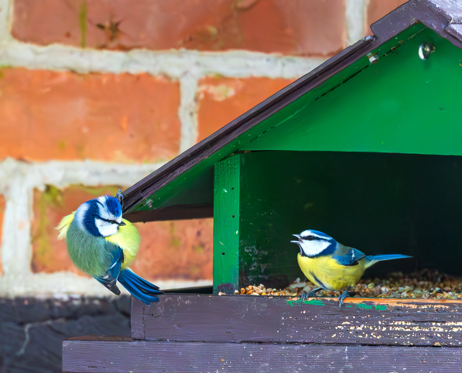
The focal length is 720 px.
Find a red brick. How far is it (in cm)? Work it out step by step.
Pixel: (154, 246)
Opposite edges: (33, 223), (211, 255)
Size in the image = √((211 - 33)² + (255 - 223)²) = 181 px
True size ≈ 13.8 cm
Distance from the camera = focal length · true size / size in the image = 720 · 13.8 / 181 = 54.9 cm
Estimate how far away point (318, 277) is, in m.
0.396
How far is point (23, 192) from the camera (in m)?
0.543
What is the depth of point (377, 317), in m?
0.344
